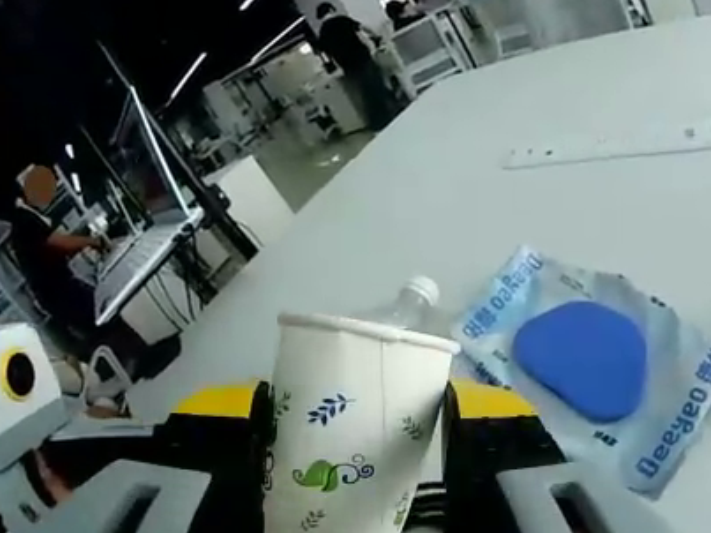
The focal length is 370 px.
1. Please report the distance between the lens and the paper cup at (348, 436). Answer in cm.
Somewhere near 9.2 cm.
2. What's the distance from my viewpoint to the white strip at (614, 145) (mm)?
Roughly 352 mm.
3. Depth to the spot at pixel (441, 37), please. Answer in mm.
2342 mm from the camera.
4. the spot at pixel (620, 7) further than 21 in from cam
yes
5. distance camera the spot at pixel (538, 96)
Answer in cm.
I'd estimate 57.4 cm.
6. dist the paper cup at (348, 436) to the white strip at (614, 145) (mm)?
Looks like 449 mm.
